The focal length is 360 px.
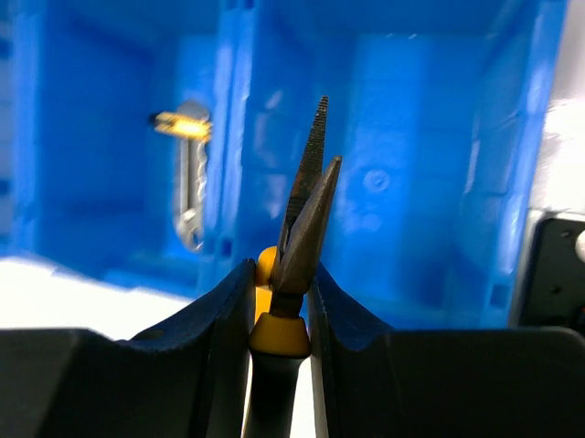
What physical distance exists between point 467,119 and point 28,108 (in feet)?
0.985

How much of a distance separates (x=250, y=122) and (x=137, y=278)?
0.176 meters

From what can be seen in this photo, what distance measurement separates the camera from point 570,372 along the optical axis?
1.24 inches

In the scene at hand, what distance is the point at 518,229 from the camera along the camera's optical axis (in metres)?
0.164

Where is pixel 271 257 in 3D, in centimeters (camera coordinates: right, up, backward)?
(-0.8, -1.4, -13.7)

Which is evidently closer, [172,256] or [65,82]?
[65,82]

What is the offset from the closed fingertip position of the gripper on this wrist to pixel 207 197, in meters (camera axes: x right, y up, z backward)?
(-0.044, 0.033, -0.055)

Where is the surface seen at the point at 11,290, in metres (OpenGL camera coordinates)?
(-0.326, -0.080, -0.412)

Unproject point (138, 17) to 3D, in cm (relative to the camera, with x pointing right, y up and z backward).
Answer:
(-12.2, 16.0, -27.9)

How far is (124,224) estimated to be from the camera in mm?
319

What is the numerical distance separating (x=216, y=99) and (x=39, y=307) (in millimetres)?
358

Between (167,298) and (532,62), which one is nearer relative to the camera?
(532,62)

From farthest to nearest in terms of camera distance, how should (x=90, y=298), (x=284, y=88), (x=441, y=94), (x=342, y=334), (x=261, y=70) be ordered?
1. (x=90, y=298)
2. (x=441, y=94)
3. (x=284, y=88)
4. (x=261, y=70)
5. (x=342, y=334)

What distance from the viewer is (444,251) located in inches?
10.78

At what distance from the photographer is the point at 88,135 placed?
0.890ft

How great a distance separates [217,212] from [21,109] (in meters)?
0.155

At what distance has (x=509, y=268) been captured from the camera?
16.7 centimetres

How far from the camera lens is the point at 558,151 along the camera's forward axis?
0.805ft

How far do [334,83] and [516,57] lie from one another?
0.134m

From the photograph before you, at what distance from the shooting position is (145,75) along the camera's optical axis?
0.315 meters

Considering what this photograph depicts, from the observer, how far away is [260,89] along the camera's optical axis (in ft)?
0.671

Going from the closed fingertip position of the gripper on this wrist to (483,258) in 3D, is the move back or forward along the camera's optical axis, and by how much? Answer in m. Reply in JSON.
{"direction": "forward", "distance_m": 0.042}

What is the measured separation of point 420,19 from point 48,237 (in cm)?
30.1

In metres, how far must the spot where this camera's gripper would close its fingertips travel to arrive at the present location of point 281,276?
0.033

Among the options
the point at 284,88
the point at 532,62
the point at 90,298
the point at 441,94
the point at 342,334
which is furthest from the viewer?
the point at 90,298

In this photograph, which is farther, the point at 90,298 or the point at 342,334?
the point at 90,298

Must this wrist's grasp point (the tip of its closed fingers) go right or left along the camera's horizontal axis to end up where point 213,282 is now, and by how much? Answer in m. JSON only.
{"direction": "left", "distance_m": 0.042}
